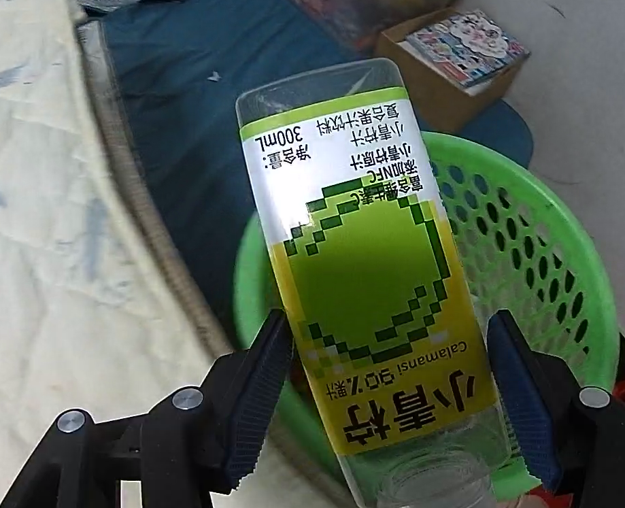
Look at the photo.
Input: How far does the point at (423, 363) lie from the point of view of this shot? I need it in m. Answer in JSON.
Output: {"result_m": 0.110}
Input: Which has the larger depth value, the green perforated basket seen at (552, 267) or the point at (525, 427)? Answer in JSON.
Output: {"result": "green perforated basket seen at (552, 267)"}
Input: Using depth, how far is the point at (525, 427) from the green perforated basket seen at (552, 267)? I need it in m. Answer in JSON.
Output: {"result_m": 0.277}
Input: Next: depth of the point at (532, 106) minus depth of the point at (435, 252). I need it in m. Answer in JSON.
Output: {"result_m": 0.656}
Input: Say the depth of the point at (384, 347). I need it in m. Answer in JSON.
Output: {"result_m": 0.111}
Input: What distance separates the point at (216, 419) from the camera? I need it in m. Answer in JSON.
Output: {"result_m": 0.080}
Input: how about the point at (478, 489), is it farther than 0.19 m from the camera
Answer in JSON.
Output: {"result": false}
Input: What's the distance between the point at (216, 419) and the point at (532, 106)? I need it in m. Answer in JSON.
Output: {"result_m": 0.912}
